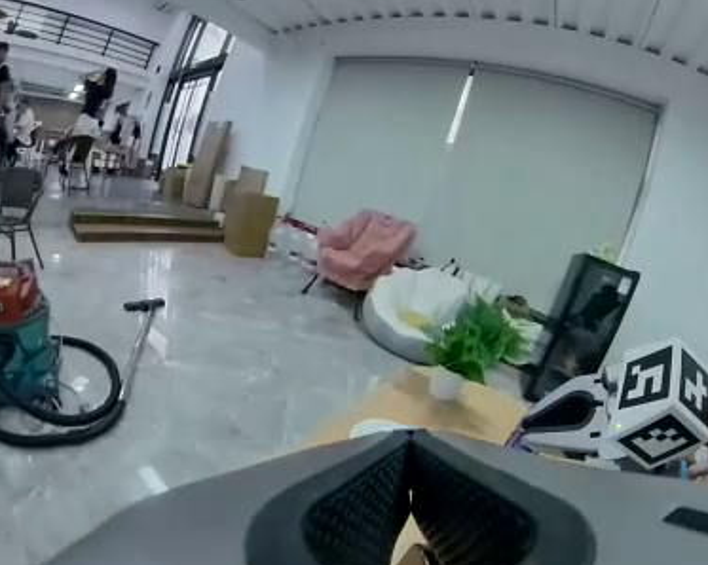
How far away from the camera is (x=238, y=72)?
3752mm

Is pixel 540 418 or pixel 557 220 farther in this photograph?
pixel 557 220

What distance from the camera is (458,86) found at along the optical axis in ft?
7.678

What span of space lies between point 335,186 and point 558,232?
7.633 feet

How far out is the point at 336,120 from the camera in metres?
3.101

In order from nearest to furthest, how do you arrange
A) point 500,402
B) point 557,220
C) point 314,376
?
point 500,402 → point 314,376 → point 557,220

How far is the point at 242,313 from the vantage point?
1.909m

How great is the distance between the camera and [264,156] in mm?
3479

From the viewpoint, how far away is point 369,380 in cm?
154.2

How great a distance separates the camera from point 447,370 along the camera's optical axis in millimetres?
682

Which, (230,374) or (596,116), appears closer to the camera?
(230,374)

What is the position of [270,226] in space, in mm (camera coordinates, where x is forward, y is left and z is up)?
(3227, 950, 631)

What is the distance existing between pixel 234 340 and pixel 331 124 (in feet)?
8.846

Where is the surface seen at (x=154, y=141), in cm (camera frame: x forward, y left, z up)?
(590.7, 479.0, 329.8)

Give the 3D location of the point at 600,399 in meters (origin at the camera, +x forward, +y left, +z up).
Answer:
(0.209, -0.242, -0.118)

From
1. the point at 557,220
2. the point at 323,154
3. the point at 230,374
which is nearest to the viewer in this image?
the point at 230,374

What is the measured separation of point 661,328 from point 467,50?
2961 millimetres

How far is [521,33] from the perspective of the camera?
171.6 cm

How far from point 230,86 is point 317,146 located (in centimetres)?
211.5

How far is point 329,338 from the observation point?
1899 mm

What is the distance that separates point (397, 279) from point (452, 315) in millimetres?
524

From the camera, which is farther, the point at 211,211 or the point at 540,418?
the point at 211,211

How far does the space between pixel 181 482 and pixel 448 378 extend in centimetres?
86.3
